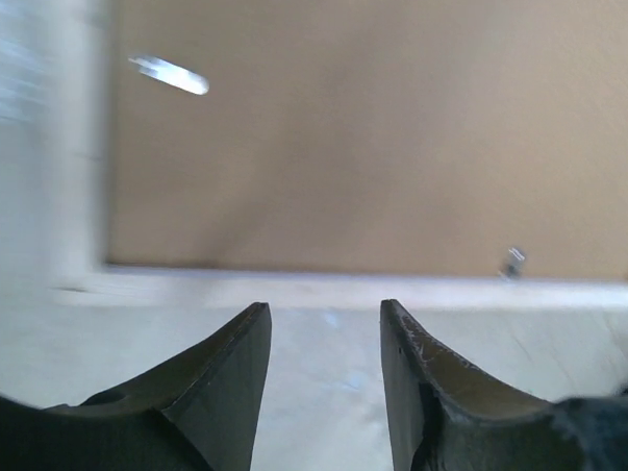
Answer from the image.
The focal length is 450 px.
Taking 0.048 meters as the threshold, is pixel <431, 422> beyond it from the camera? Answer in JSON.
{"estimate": true}
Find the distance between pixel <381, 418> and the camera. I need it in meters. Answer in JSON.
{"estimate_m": 0.278}
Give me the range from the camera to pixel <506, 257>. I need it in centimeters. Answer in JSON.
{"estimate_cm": 25.6}
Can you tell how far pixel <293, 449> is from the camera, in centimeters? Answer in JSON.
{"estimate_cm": 27.0}
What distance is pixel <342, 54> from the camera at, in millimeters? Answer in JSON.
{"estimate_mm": 196}
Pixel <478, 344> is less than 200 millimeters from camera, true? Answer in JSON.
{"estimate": false}
